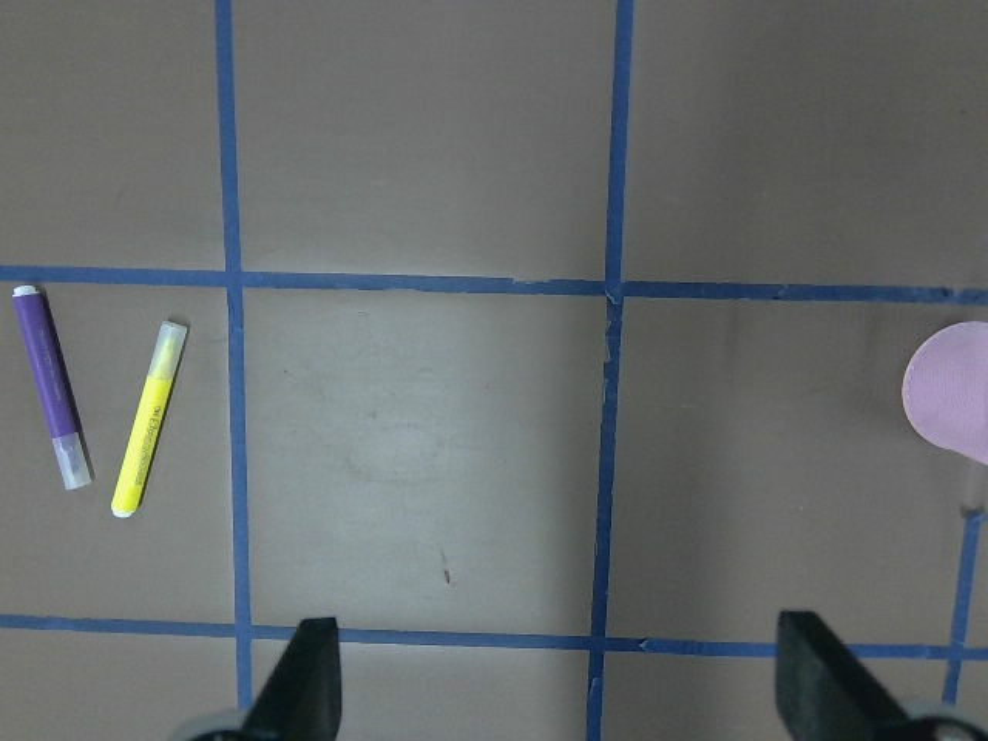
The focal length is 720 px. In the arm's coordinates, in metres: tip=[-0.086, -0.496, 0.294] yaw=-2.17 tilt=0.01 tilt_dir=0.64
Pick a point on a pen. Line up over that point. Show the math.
Pen: pixel (152, 405)
Going straight down, the gripper lands at: (527, 411)
Gap right in the image ≈ -0.241 m
Gap up in the image ≈ 0.010 m
Image right, in the arm's axes = (cos(yaw), sin(yaw)) = (cos(-2.17), sin(-2.17)) = (-0.564, -0.826)
Image up, in the arm's axes = (-sin(yaw), cos(yaw)) = (0.826, -0.564)
Move = gap right × image right + gap up × image up = -0.241 × (-0.564, -0.826) + 0.010 × (0.826, -0.564) = (0.144, 0.193) m
Target = tip + move = (-0.086, -0.496) + (0.144, 0.193) = (0.058, -0.303) m
Length of the move = √(0.144² + 0.193²) = 0.241 m
Lined up before moving (within 0.02 m)? 0.241 ≥ 0.02, so no
